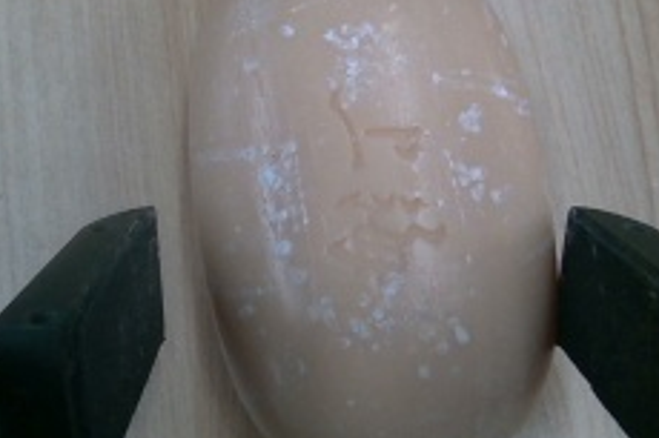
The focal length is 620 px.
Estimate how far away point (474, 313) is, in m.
0.080
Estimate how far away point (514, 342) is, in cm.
8.3
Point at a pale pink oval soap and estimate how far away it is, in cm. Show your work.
Location: (373, 221)
Edge pixels: (201, 238), (544, 169)
Apparent span = √((544 − 201)² + (238 − 169)²) = 350 px
Actual span ≈ 4.8 cm
Depth = focal length × actual span / apparent span = 620 × 4.8 / 350 = 8.5 cm
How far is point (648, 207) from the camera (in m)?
0.117
